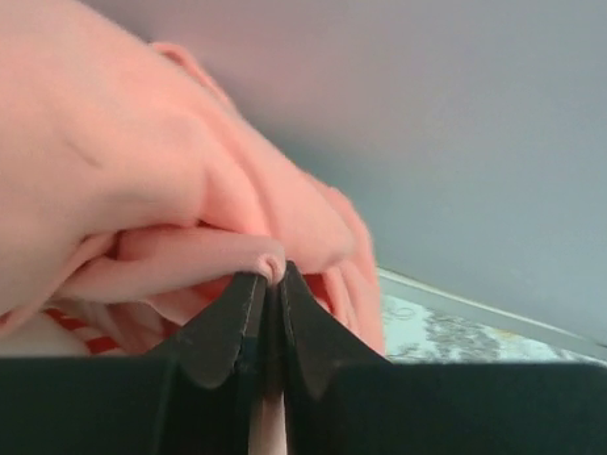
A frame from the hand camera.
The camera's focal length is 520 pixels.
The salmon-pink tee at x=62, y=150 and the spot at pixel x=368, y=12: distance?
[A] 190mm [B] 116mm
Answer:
B
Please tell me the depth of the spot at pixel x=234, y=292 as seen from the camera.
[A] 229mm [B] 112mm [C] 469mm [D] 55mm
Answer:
B
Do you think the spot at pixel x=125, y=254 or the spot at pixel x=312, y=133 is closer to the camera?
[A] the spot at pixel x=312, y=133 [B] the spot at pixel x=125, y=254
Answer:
B
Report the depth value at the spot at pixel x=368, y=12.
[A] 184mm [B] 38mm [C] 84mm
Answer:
A
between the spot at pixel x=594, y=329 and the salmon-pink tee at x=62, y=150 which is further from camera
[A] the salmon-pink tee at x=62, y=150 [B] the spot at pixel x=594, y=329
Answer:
B
